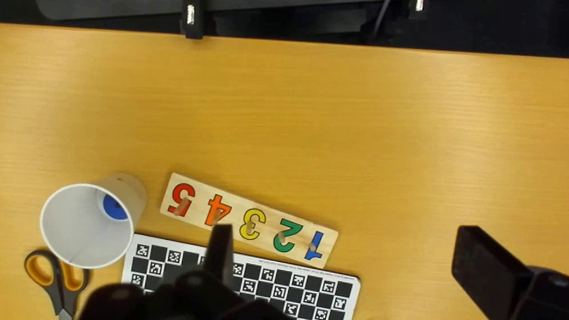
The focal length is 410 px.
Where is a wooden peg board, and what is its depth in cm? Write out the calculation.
Position in the image: (211, 201)
Edges: (166, 192), (330, 251)
Size in the image = sqrt((330 - 166)**2 + (251 - 192)**2) = 174 px
Actual size ~ 21.2 cm
Distance = focal length * actual size / size in the image = 410 * 21.2 / 174 = 50.0 cm
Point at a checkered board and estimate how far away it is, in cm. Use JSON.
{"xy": [311, 293], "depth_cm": 52.9}
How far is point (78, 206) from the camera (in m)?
0.454
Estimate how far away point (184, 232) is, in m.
0.517
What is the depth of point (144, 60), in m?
0.465
